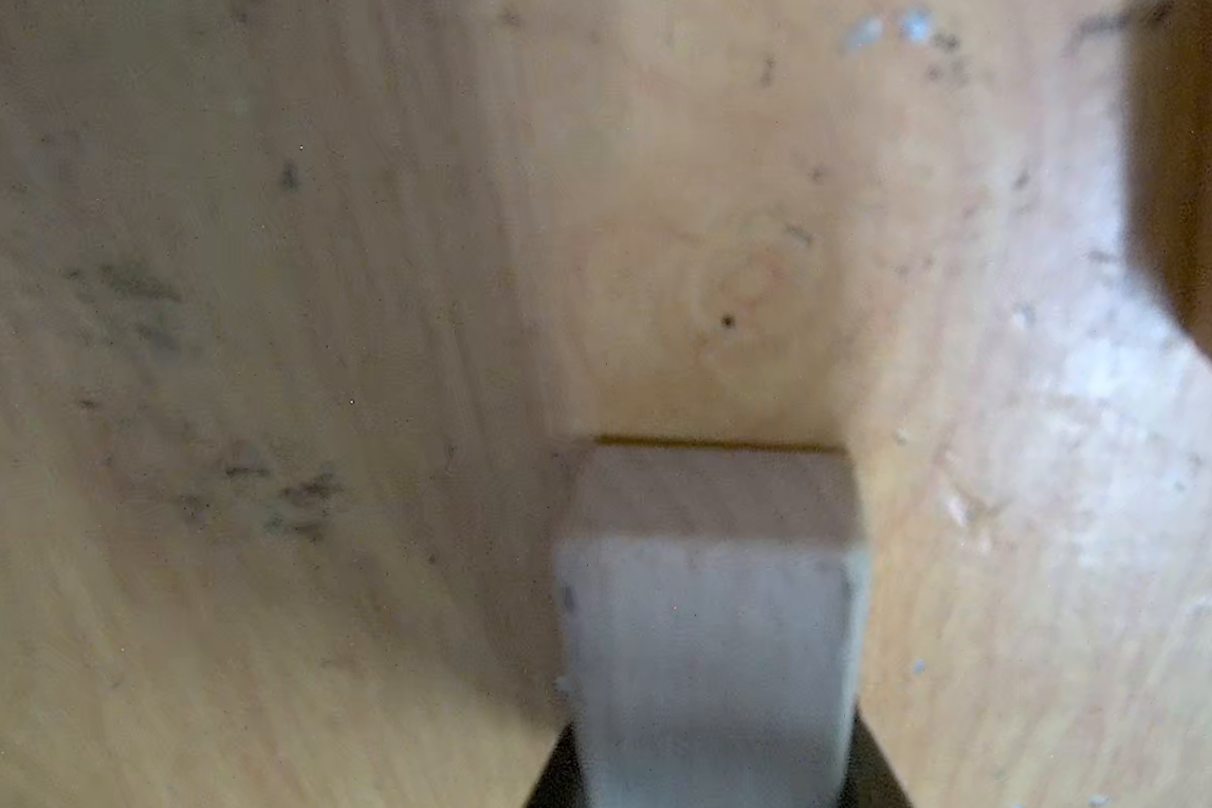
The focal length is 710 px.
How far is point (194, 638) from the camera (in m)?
0.095
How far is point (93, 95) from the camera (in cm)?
6.2
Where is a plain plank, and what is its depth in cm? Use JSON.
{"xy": [711, 659], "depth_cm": 6.6}
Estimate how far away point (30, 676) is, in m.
0.103
